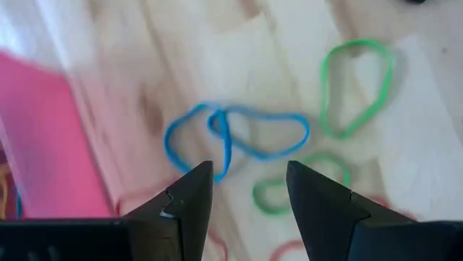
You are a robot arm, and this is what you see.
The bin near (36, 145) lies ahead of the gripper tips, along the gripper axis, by 5.0 centimetres.
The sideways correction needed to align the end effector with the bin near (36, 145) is 14.6 centimetres to the left.
